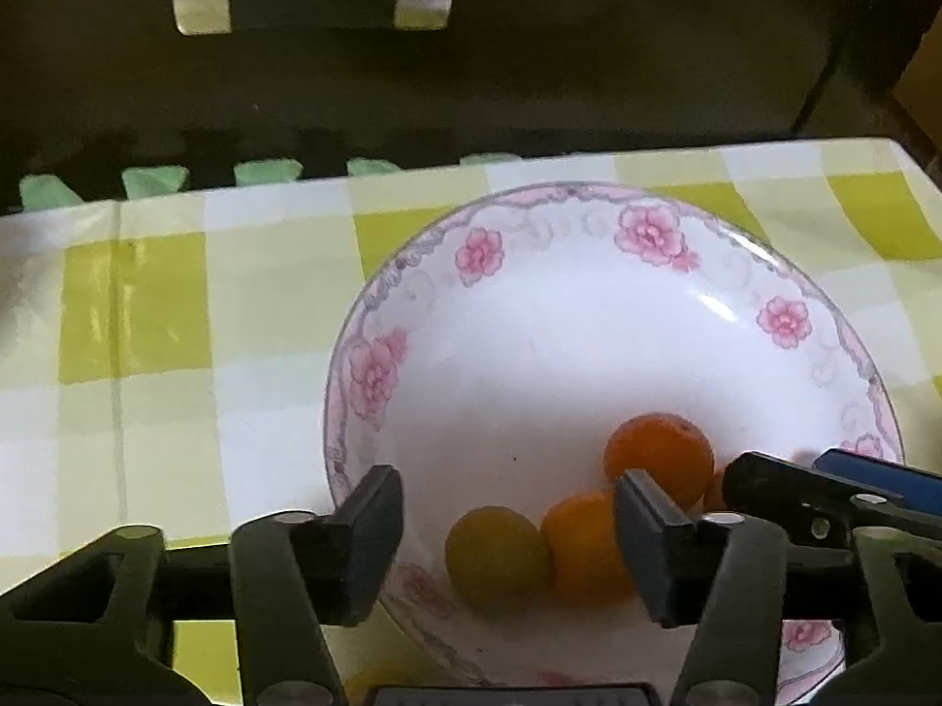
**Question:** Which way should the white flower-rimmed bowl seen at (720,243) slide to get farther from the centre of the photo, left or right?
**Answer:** right

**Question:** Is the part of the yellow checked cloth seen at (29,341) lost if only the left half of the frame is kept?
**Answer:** no

